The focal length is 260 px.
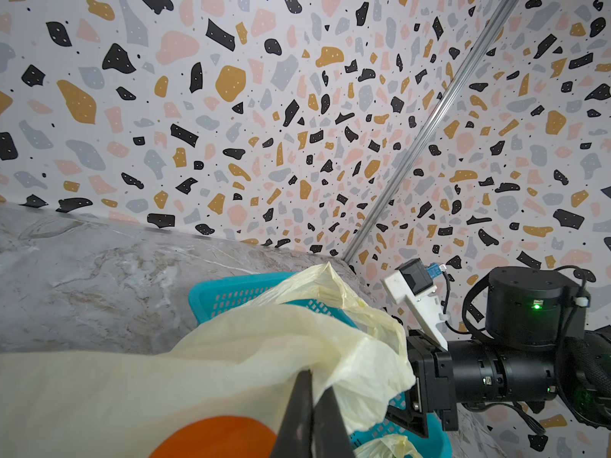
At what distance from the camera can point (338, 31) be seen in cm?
58.5

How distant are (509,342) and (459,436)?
0.445m

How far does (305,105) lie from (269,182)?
7.94 inches

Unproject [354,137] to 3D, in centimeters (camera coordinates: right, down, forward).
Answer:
(14.6, -24.7, 76.0)

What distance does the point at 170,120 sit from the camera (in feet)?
1.718

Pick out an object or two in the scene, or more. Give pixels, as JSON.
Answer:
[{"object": "blue plug", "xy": [433, 271]}]

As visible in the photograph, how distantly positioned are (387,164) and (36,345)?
895 mm

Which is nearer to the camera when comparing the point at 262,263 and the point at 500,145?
the point at 262,263

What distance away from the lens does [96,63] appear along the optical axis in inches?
17.10

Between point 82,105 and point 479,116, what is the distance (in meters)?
0.972

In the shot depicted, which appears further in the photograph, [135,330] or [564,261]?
[564,261]

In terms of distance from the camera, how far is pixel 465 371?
24.0cm

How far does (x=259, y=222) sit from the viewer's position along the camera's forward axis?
75.6cm

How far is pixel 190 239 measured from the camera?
61.4 cm

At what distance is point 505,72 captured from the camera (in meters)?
0.747

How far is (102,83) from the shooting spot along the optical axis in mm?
450

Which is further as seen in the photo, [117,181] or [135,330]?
[117,181]

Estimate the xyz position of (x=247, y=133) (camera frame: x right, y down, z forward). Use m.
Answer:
(-0.132, -0.203, 0.608)
